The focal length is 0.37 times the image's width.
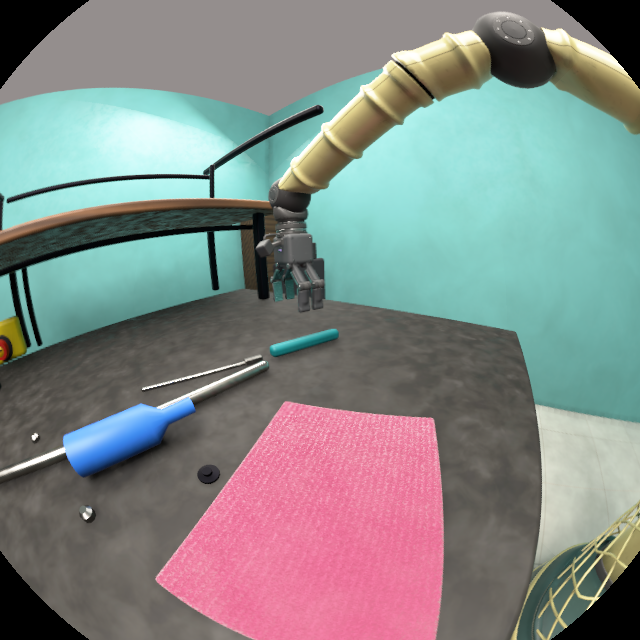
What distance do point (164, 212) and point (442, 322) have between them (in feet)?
3.115

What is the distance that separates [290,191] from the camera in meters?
0.393

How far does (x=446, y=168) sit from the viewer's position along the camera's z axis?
1154mm

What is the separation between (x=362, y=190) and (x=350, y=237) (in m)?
0.382

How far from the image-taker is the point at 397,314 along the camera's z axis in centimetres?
76.5

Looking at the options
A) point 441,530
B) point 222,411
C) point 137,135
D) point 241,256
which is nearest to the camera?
point 441,530

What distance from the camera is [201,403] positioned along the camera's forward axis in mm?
341

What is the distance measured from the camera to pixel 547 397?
1048mm

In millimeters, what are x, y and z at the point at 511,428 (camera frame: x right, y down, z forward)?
(272, 154, 235)

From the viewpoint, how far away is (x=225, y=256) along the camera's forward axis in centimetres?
192.9

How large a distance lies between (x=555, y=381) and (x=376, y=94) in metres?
1.850

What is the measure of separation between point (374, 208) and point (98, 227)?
1.625 meters

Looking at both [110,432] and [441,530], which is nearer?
[441,530]

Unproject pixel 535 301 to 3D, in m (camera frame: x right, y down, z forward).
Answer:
(1.322, -0.113, 1.032)

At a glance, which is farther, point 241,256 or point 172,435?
point 241,256

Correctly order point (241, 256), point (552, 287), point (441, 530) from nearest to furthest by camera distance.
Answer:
point (441, 530), point (552, 287), point (241, 256)

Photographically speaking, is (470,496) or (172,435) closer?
(470,496)

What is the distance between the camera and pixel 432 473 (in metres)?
0.195

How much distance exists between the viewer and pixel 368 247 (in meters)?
1.683

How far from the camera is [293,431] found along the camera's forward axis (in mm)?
278

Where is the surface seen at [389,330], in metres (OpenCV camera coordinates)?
(0.190, 0.029, 0.629)

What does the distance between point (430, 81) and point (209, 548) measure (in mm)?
538

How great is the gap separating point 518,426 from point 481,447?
0.276 ft
